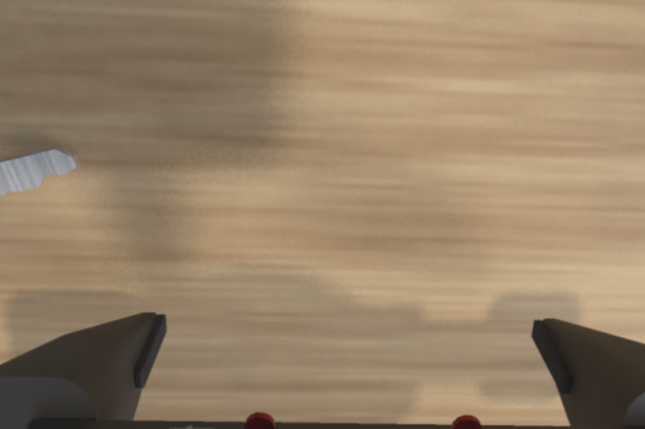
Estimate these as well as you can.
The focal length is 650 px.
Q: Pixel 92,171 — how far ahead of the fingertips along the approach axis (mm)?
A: 8 millimeters.
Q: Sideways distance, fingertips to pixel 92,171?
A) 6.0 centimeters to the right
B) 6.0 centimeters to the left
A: B
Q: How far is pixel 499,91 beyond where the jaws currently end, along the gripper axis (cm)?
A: 1.3 centimeters.
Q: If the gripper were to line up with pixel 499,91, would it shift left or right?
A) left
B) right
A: B
